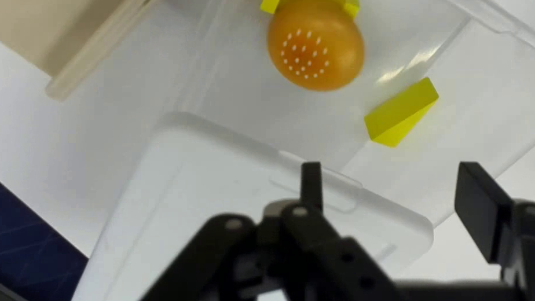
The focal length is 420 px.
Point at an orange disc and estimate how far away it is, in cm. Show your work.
Pixel: (316, 43)
Edges: (267, 44), (363, 44)
Size in pixels = 363 − 267 = 96 px
Physical size ≈ 6.8 cm
Depth = focal length × physical size / size in pixels = 420 × 6.8 / 96 = 29.8 cm
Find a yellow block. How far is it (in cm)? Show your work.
Pixel: (393, 118)
Edges: (371, 139), (434, 88)
Size in pixels = √((434 − 371)² + (139 − 88)²) = 81 px
Physical size ≈ 6.8 cm
Depth = focal length × physical size / size in pixels = 420 × 6.8 / 81 = 35.3 cm
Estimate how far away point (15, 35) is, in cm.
19.9
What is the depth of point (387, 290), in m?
0.09
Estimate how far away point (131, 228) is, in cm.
28.8
